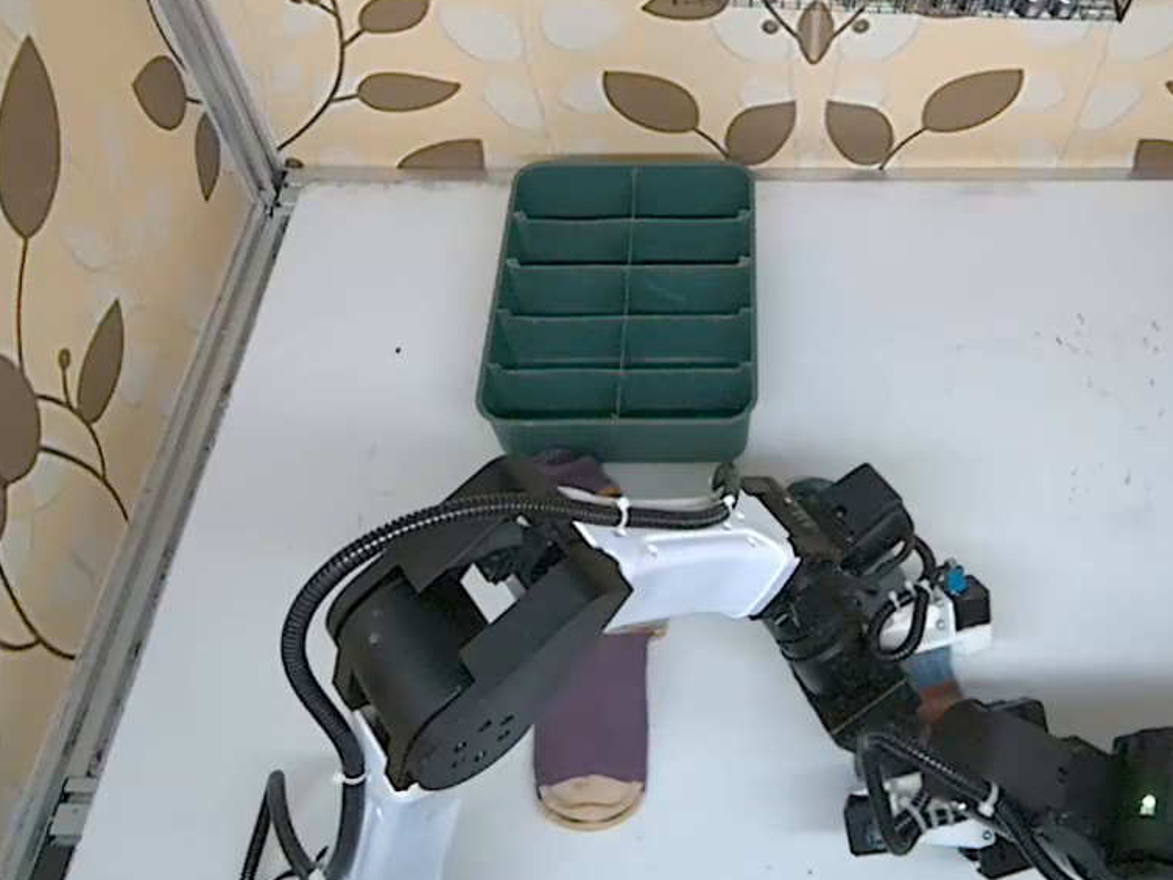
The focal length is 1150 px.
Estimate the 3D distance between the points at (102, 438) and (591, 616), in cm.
67.6
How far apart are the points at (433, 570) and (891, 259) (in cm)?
75.3
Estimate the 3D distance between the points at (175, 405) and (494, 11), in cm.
48.8
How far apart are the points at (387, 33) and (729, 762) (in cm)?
74.7
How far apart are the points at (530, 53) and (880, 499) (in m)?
0.612
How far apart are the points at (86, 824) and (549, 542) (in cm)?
54.1
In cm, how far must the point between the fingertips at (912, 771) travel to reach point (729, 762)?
13.2
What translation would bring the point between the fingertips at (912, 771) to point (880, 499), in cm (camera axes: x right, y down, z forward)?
-3.1, -21.0, -6.6
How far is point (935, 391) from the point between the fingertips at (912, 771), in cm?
34.7
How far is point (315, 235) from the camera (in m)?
1.198
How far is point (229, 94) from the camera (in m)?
1.164
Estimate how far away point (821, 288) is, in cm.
114.6
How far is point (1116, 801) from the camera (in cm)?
61.8
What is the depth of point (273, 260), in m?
1.171
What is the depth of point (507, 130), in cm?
121.5
